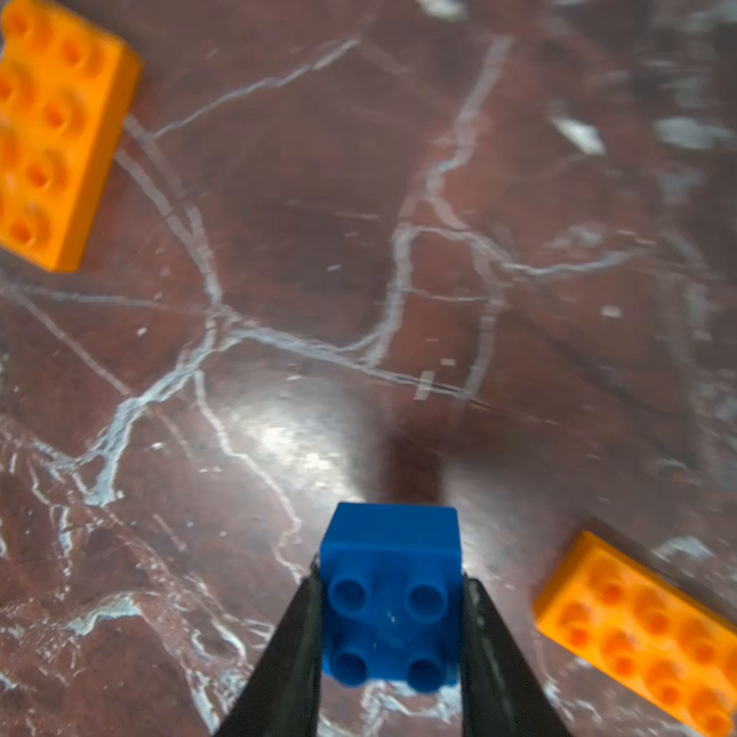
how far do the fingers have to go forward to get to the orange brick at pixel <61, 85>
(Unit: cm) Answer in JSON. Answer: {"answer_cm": 7.3}
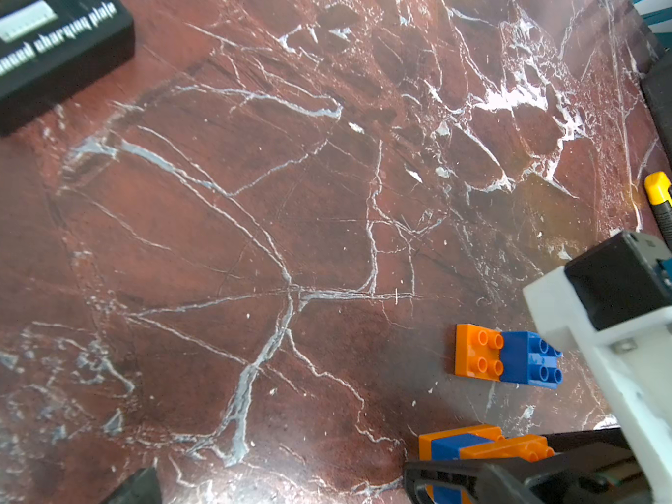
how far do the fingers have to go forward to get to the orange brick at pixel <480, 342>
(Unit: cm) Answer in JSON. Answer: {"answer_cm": 11.3}
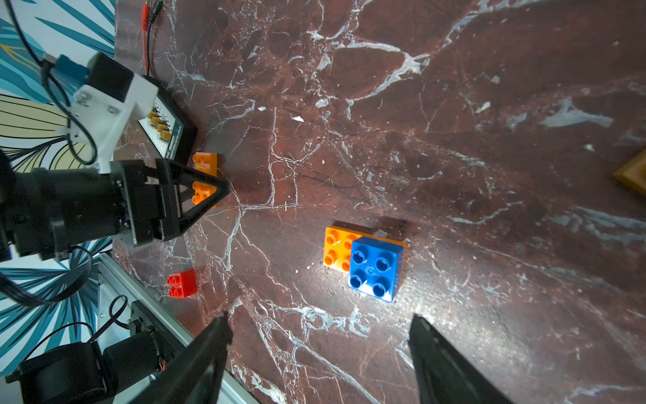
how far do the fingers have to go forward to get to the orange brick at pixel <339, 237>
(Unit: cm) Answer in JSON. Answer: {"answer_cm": 9.1}
